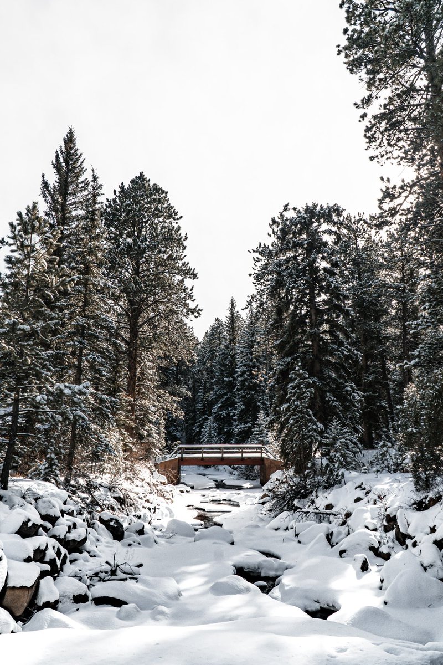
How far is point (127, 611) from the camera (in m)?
5.48
